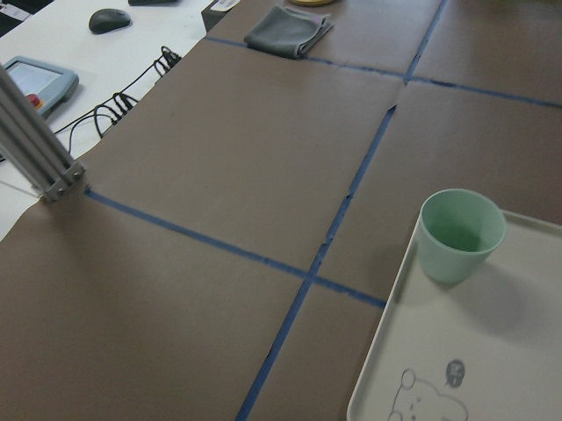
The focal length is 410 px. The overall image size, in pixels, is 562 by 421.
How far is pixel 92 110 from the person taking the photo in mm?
820

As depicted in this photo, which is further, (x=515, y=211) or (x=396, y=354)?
(x=515, y=211)

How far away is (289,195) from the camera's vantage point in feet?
1.74

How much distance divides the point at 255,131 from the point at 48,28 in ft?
2.72

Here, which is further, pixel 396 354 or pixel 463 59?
pixel 463 59

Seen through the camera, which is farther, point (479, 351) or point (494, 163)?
point (494, 163)

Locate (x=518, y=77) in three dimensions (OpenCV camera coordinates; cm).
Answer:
(35.4, -20.3, 60.8)

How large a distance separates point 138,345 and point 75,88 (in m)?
0.67

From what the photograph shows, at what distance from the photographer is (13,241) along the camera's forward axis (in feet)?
1.76

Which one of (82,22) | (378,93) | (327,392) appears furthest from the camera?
(82,22)

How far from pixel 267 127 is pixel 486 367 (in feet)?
1.36

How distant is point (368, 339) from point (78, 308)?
12.83 inches

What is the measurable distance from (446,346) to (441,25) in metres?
0.57

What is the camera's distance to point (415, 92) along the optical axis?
616 mm

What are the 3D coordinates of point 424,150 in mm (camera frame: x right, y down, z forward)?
(192, -84, 547)

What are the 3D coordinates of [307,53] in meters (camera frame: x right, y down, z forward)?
(0.045, -0.275, 0.705)

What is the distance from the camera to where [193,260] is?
48.7 centimetres

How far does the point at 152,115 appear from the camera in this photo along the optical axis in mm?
655

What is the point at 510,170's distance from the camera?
0.51 meters

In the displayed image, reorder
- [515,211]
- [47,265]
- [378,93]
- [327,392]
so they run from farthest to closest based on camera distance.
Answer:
[378,93], [47,265], [515,211], [327,392]

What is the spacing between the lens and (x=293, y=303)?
440mm

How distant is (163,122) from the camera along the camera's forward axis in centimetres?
64.2

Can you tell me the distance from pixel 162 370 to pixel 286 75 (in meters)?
0.48
